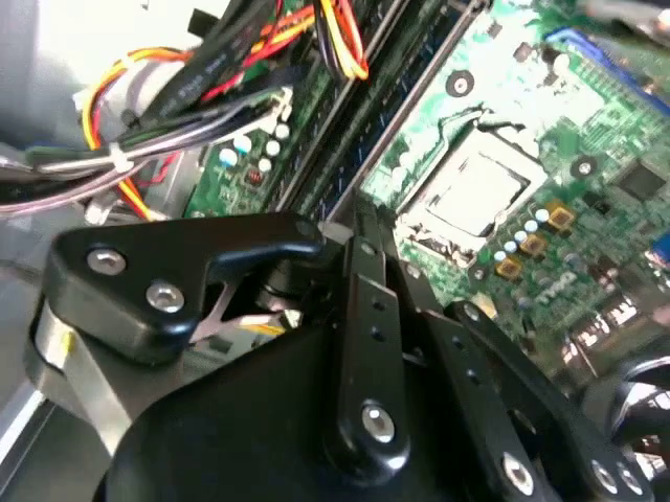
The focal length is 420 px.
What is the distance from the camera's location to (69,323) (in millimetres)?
70

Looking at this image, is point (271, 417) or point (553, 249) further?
point (553, 249)

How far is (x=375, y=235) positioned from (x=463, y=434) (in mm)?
76

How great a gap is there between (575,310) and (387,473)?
23.4 cm

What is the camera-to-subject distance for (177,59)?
143mm

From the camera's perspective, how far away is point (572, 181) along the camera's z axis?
0.648 ft

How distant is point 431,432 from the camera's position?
2.93 inches

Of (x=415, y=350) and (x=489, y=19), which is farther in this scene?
(x=489, y=19)

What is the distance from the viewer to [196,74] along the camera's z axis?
0.115m

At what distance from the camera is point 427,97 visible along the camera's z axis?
17.4 cm

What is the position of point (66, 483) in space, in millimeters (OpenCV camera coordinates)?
(-123, 109, 190)

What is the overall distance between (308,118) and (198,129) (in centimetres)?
5.8

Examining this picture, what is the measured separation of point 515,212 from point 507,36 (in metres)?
0.082

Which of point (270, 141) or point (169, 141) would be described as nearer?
point (169, 141)

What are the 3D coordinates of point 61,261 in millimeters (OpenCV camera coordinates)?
(-45, 2, 68)

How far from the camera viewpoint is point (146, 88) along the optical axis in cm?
18.9

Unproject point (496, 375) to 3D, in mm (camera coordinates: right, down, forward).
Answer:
(41, 32, 103)

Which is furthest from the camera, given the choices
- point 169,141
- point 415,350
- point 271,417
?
point 169,141

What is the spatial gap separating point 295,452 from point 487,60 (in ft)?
0.536

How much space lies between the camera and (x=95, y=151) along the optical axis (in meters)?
0.119

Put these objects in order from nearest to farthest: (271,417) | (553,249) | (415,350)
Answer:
(271,417) → (415,350) → (553,249)

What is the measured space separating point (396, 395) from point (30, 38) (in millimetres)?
216

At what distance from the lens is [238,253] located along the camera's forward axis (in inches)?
3.67
